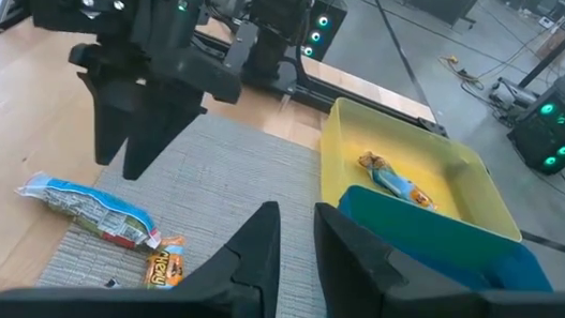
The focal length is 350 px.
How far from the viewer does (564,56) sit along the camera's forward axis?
3.763 metres

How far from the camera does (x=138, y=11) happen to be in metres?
0.241

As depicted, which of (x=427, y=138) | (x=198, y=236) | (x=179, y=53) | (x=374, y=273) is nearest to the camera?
(x=374, y=273)

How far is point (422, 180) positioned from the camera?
0.575 meters

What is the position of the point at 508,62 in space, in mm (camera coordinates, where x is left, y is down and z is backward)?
(-2735, -1167, -4403)

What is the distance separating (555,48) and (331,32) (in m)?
2.700

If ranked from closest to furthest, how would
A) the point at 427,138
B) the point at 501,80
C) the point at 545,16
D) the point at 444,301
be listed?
the point at 444,301, the point at 427,138, the point at 501,80, the point at 545,16

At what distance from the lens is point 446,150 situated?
588 millimetres

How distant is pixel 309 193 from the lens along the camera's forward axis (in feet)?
1.486

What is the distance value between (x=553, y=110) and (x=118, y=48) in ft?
12.030

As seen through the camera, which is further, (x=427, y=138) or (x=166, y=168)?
(x=427, y=138)

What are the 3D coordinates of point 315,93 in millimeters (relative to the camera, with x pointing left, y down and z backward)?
(-57, -114, -620)

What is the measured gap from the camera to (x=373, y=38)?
12.349 ft

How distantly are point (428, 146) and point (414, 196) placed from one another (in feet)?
0.420

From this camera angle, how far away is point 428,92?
329.8 centimetres

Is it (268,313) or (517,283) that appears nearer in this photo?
(268,313)

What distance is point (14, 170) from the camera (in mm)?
315

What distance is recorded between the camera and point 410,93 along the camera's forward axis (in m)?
3.115

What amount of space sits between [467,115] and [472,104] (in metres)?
0.317

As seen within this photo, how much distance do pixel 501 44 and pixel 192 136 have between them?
5.378 meters

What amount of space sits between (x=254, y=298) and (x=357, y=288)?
2.3 centimetres

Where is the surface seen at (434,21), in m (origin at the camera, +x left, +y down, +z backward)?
(-2.049, -1.853, -4.878)

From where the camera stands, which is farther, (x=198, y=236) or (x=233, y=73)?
(x=198, y=236)
